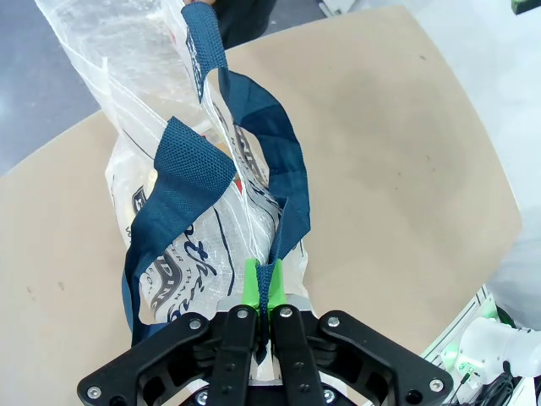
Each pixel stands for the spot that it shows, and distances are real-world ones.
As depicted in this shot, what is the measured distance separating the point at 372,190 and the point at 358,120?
122mm

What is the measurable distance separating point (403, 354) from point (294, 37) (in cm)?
53.1

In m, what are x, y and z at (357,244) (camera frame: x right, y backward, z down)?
(0.144, -0.456, 0.054)

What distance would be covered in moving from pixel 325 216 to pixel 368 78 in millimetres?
280

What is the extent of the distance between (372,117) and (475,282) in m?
0.40

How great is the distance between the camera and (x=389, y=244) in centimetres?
47.1

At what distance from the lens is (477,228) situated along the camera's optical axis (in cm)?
53.5

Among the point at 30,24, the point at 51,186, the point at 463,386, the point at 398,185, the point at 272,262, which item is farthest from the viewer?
the point at 30,24

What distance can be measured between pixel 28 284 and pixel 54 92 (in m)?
1.10

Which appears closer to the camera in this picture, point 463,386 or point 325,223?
point 325,223

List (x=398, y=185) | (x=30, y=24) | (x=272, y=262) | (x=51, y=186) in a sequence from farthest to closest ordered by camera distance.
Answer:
(x=30, y=24)
(x=398, y=185)
(x=51, y=186)
(x=272, y=262)

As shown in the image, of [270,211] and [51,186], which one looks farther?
[51,186]

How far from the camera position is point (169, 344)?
0.304 feet

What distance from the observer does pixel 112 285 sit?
0.36m

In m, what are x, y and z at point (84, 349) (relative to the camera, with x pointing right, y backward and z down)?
(-0.244, -0.337, 0.190)

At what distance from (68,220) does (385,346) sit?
1.334 feet

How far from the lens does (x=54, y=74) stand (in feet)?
3.44

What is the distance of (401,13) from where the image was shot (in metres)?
0.58

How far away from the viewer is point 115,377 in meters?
0.07

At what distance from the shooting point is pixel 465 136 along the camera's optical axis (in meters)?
0.56

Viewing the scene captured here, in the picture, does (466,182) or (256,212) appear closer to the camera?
(256,212)

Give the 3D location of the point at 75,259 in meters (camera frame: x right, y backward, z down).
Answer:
(-0.251, -0.353, 0.066)

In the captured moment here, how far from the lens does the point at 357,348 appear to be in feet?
0.30
